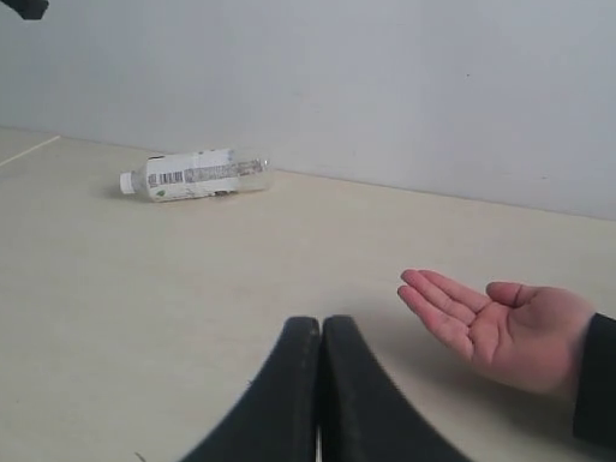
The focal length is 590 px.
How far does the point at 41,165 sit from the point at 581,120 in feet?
2.725

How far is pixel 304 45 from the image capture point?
2.516 feet

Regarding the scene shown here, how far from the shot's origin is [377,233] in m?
0.719

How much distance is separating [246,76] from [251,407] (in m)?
0.798

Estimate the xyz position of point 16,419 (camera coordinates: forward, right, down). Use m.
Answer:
(0.525, -0.249, 0.160)

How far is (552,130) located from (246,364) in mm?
429

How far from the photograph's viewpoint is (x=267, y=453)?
0.073 m

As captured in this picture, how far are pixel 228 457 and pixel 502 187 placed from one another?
2.367ft

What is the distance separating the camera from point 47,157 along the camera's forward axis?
3.389 ft

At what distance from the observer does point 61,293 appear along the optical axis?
0.679 m

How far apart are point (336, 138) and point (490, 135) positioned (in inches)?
8.38

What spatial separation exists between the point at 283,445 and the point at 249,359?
19.44 inches

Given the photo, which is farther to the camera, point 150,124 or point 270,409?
point 150,124

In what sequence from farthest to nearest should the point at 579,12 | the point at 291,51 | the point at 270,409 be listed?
1. the point at 291,51
2. the point at 579,12
3. the point at 270,409

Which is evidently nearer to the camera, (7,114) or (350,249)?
(350,249)

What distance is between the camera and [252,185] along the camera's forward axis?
83.2cm

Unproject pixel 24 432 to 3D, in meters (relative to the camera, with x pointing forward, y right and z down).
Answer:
(0.513, -0.236, 0.167)

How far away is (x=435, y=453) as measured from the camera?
0.240ft

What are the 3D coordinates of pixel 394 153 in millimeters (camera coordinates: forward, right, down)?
(791, 117, -105)

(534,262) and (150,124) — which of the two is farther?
(150,124)

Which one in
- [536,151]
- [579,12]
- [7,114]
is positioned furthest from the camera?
[7,114]

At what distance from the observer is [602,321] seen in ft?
1.280

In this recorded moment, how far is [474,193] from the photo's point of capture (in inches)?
30.16
